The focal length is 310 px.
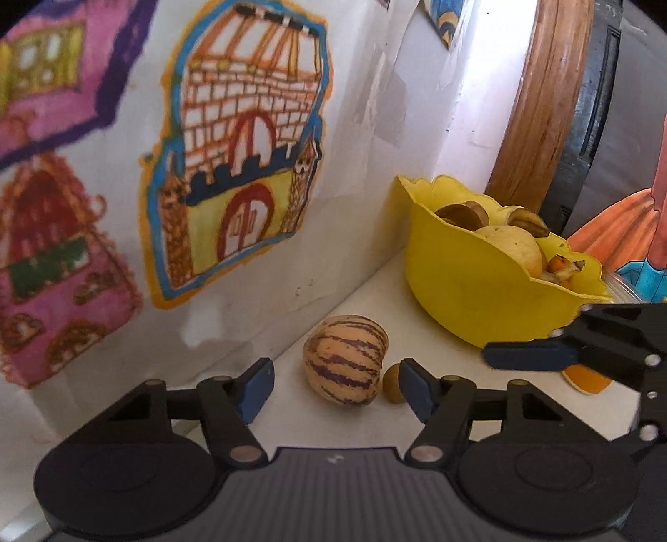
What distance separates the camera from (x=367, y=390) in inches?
6.00

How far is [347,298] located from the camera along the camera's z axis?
0.260 meters

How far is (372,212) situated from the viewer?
22.6cm

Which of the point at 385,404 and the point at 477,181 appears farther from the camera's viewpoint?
the point at 477,181

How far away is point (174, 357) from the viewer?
9.9 cm

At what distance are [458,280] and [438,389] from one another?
118 mm

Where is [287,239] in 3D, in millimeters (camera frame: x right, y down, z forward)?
(-21, -22, 137)

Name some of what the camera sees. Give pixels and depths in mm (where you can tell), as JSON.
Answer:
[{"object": "striped fruit", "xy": [345, 358], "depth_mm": 151}, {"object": "small brown fruit", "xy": [393, 383]}, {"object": "white table", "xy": [438, 333], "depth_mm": 249}]

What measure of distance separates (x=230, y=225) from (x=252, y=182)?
0.016m

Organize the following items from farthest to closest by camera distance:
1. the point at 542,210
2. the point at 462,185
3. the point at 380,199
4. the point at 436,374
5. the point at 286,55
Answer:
the point at 542,210, the point at 462,185, the point at 380,199, the point at 436,374, the point at 286,55

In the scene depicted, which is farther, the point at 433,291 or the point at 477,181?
the point at 477,181

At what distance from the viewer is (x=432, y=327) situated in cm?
25.4

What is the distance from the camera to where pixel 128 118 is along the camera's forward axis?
0.161 feet

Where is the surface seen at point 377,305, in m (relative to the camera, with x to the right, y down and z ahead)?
(0.035, 0.014, 0.262)

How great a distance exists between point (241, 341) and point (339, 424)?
0.071 metres

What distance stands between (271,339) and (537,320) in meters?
0.181

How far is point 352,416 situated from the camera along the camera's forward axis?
16.8cm

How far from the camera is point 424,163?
300mm
